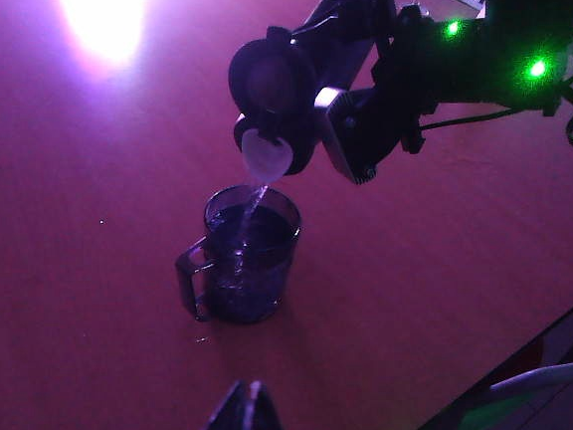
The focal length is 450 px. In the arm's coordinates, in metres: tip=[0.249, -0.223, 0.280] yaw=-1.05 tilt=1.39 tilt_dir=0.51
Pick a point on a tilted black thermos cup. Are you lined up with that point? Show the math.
Tilted black thermos cup: at (301, 73)
Where the gripper would land, going straight down: below the image
Gap right in the image ≈ 0.015 m
Gap up in the image ≈ 0.236 m
Image right, in the arm's axes = (cos(yaw), sin(yaw)) = (cos(-1.05), sin(-1.05)) = (0.498, -0.867)
Image up, in the arm's axes = (-sin(yaw), cos(yaw)) = (0.867, 0.498)
Move = gap right × image right + gap up × image up = 0.015 × (0.498, -0.867) + 0.236 × (0.867, 0.498) = (0.212, 0.105) m
New position = tip + move = (0.249, -0.223) + (0.212, 0.105) = (0.461, -0.118) m
Length of the move = √(0.212² + 0.105²) = 0.237 m
Lined up (within 0.02 m)? 0.237 ≥ 0.02, so no
